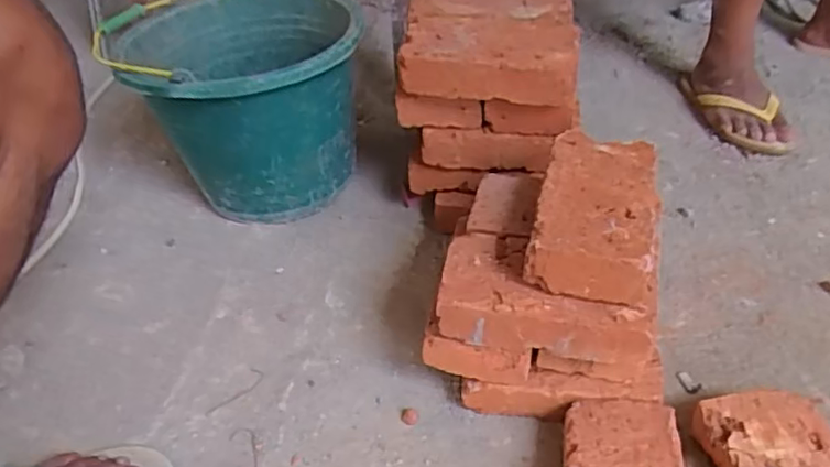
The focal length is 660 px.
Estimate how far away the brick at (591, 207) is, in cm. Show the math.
Opposite edges: (580, 132), (581, 299)
Physical size ≈ 16.1 cm
Apparent size = √((581 − 580)² + (299 − 132)²) = 167 px
Distance from the camera = focal length × physical size ÷ apparent size = 660 × 16.1 ÷ 167 = 63.6 cm
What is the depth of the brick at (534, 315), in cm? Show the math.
Opposite edges: (439, 280), (655, 328)
Physical size ≈ 21.1 cm
Apparent size = √((655 − 439)² + (328 − 280)²) = 221 px
Distance from the camera = focal length × physical size ÷ apparent size = 660 × 21.1 ÷ 221 = 63.0 cm
